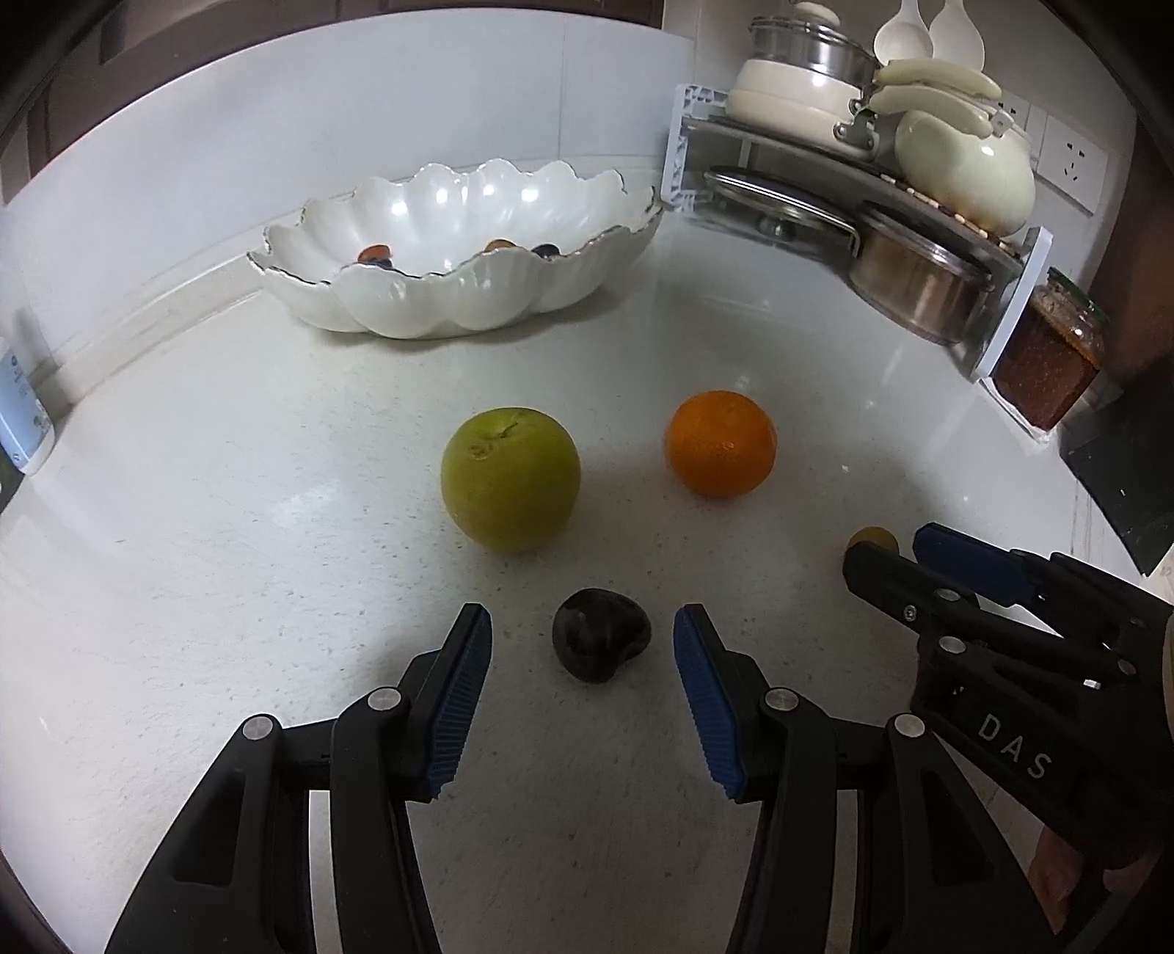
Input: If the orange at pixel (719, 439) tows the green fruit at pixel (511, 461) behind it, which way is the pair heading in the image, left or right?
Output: Right
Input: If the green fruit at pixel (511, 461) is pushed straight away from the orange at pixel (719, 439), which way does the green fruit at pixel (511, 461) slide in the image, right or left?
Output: Left
